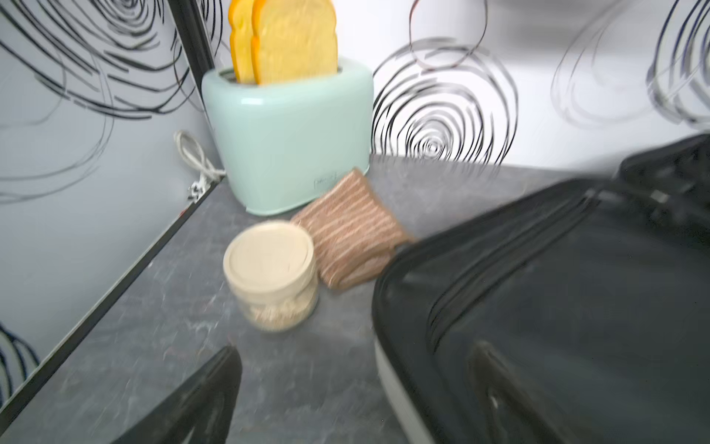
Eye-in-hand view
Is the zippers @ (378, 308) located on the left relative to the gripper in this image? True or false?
False

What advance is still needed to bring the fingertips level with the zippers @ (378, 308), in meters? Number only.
0.064

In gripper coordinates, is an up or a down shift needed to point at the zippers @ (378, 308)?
down

